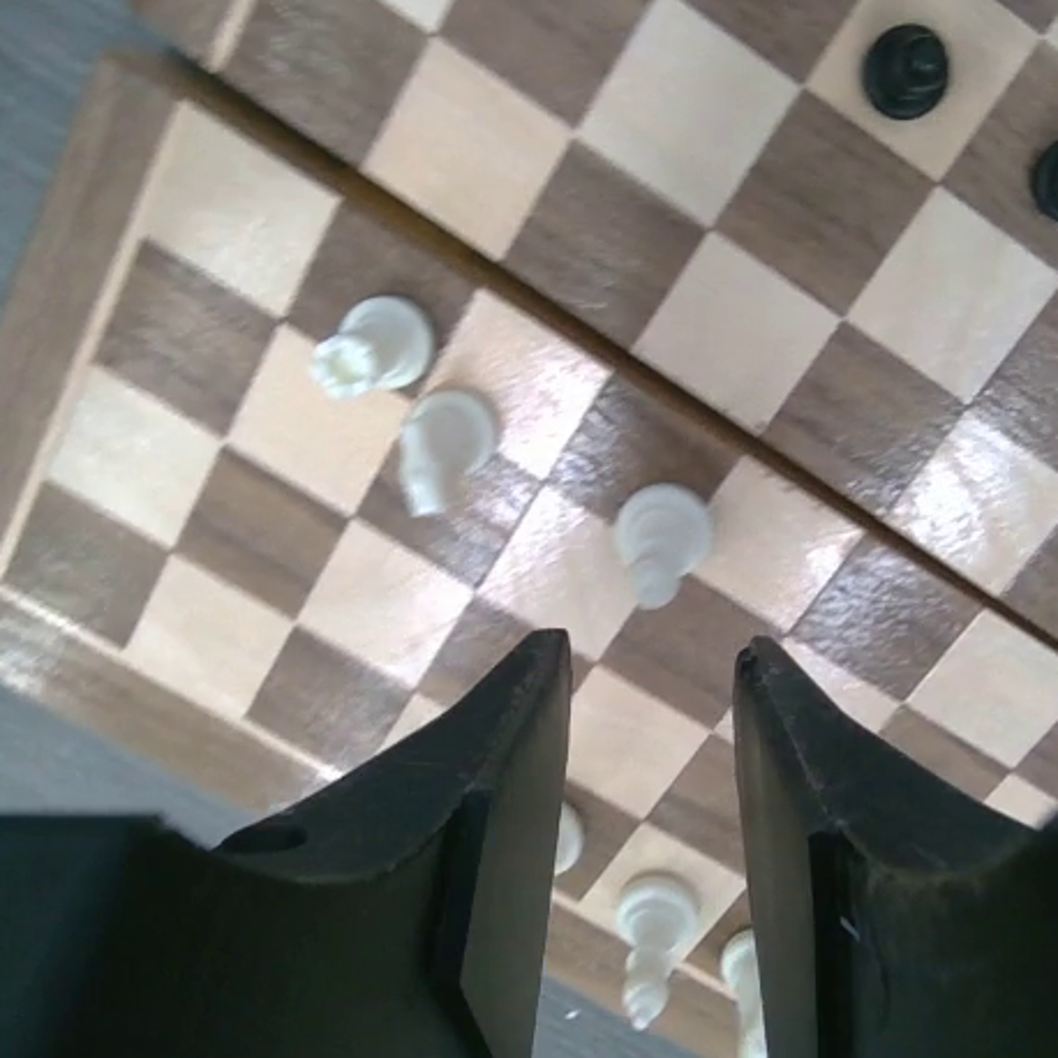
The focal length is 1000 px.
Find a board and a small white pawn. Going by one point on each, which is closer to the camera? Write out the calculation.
Board: at (613, 112), depth: about 18.3 cm
Small white pawn: at (659, 915), depth: about 23.5 cm
Comparison: 18.3 < 23.5
Answer: board
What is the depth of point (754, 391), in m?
0.20
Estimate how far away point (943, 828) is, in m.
0.07
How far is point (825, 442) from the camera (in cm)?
20.1
